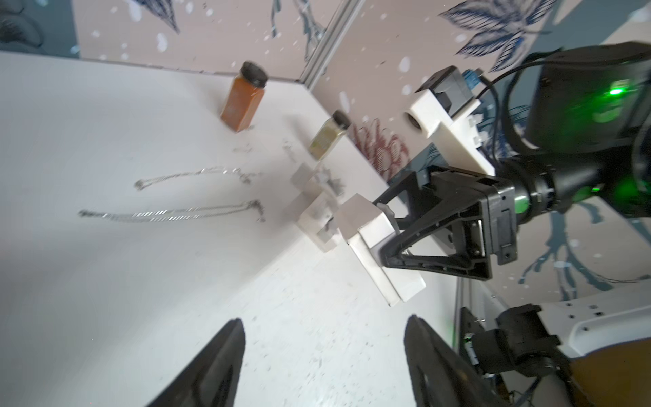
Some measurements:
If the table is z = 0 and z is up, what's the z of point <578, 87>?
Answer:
322 millimeters
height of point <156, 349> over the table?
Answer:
0 millimeters
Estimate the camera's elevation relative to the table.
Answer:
272 millimeters
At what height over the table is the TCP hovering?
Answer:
187 millimeters
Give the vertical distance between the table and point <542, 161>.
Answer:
282 millimeters
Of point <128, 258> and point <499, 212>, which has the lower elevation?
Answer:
point <128, 258>
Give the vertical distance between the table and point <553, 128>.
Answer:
300 millimeters
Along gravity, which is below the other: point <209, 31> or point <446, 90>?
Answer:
point <209, 31>
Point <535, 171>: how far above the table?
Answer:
274 millimeters
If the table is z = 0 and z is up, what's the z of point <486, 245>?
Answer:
225 millimeters
